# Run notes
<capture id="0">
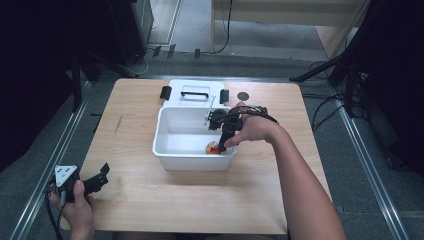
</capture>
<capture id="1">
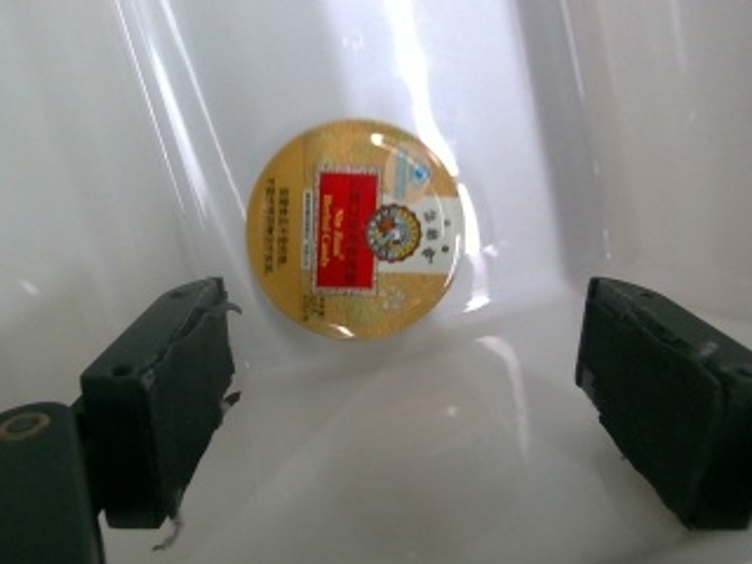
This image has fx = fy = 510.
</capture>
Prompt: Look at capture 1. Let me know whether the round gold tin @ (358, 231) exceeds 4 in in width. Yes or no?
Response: No

